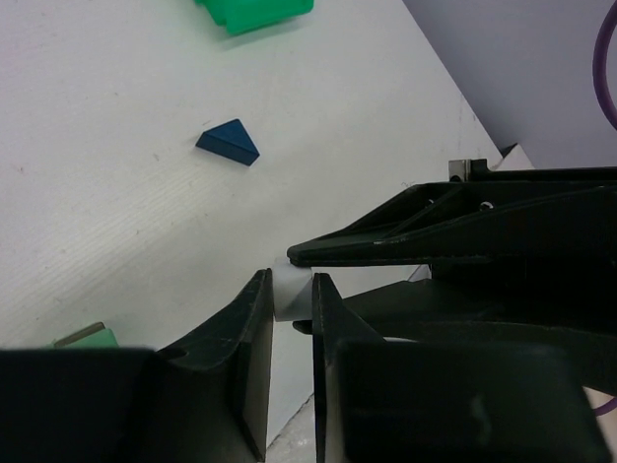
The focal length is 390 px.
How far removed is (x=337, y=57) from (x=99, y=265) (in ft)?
1.214

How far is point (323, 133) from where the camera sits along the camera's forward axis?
0.450 m

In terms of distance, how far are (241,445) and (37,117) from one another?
0.328 meters

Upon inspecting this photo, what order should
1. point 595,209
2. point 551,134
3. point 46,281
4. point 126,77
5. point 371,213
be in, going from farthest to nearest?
point 551,134, point 126,77, point 46,281, point 371,213, point 595,209

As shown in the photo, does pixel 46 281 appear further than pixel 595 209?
Yes

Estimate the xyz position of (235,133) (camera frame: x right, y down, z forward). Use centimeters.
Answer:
(-6.8, -9.1, 35.9)

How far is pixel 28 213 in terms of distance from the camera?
29.1 cm

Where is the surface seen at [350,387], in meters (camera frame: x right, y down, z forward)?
(0.004, 0.015, 0.037)

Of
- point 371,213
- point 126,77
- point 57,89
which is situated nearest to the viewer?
point 371,213

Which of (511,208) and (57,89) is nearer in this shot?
(511,208)

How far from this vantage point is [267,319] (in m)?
0.137

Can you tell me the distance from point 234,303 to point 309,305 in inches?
1.80

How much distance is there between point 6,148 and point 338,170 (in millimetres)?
308

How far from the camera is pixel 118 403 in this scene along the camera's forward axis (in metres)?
0.045

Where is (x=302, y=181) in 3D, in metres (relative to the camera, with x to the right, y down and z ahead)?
(-0.007, -0.054, 0.420)

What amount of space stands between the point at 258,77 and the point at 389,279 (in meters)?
0.273

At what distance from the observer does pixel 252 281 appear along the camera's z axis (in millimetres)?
135

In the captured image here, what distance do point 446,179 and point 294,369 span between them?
13.30 inches

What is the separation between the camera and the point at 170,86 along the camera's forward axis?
371mm

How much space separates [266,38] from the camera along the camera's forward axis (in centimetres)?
44.1

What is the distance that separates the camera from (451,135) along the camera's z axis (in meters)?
0.567

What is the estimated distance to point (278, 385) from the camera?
355 millimetres
